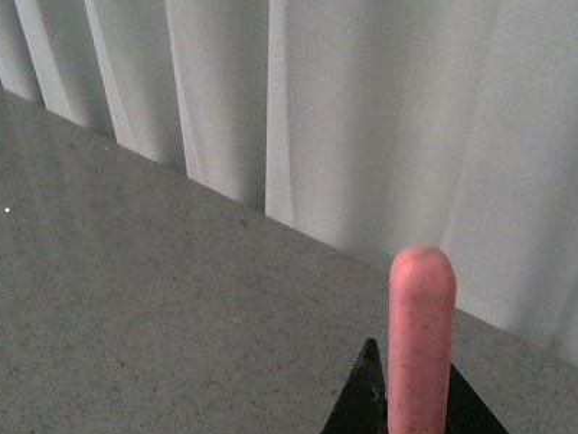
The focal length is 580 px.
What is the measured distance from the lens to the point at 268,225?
651 mm

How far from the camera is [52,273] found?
59.0 cm

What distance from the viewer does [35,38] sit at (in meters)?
0.794

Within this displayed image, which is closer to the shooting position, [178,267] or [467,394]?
[467,394]

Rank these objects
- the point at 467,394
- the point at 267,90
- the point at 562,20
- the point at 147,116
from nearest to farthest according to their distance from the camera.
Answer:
1. the point at 467,394
2. the point at 562,20
3. the point at 267,90
4. the point at 147,116

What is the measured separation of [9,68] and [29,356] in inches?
22.64

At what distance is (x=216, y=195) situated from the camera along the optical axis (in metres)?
0.703

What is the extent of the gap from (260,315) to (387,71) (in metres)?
0.248

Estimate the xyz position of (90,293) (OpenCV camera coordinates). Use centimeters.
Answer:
(-18.9, 7.3, 56.4)

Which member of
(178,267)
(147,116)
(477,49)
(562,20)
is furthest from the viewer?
(147,116)

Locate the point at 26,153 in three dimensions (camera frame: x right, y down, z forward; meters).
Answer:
(-0.352, -0.085, 0.803)

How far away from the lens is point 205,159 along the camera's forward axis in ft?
2.285

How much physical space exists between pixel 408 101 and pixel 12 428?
415mm

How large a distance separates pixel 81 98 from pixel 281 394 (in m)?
0.553

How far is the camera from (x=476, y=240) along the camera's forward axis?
48.5 cm

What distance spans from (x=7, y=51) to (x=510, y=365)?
819 millimetres

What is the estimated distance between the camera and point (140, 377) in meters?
0.479

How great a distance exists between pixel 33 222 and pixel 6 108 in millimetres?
350

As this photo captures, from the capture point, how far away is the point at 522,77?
386 millimetres

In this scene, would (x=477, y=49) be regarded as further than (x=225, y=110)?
No

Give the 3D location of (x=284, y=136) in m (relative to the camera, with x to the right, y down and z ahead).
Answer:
(-0.003, -0.081, 0.583)

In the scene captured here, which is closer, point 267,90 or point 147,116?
point 267,90

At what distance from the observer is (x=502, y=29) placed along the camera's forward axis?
376mm
